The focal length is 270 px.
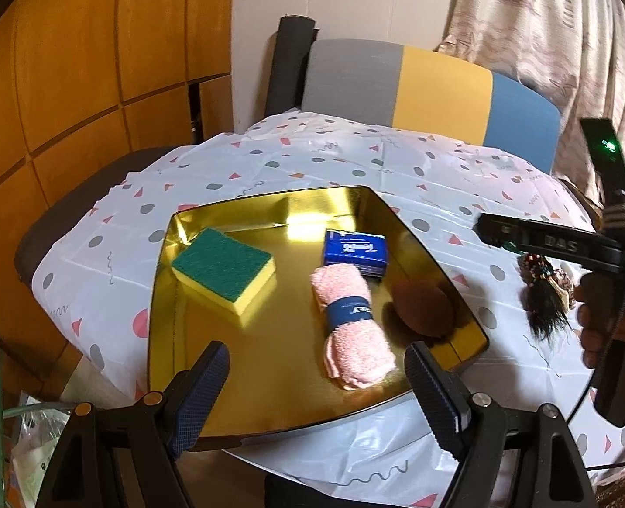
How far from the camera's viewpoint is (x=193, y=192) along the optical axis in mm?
444

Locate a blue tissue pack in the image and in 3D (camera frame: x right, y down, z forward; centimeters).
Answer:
[354, 250], at (4.6, -0.3, 29.3)

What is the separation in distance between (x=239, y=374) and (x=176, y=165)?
1.665 feet

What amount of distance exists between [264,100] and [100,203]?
3.758 ft

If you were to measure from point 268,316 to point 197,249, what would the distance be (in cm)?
11.3

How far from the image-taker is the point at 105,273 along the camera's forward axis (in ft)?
0.966

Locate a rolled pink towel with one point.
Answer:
[351, 329]

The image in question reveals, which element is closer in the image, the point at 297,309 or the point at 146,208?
the point at 297,309

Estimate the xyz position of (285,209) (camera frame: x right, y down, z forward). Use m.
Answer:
(-0.037, -0.061, 0.363)

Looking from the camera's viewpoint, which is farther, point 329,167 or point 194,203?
point 329,167

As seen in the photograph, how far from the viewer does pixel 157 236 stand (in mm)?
355

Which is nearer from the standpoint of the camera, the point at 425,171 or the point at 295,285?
the point at 295,285

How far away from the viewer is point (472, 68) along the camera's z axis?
0.729 m

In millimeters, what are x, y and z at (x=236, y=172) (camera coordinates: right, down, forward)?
(-152, -164, 504)

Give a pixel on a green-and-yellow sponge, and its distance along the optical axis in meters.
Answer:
(224, 268), 0.267 meters

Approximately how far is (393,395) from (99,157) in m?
0.968

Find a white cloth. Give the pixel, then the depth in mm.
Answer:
[366,170], 538 mm

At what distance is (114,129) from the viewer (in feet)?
2.123

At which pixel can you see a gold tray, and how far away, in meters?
(275, 384), 0.209 meters

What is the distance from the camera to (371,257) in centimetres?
28.8

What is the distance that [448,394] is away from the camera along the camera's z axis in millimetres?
70

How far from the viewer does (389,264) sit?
0.321 meters

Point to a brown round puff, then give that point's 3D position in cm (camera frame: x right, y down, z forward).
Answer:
(423, 307), at (10.5, 5.0, 23.4)
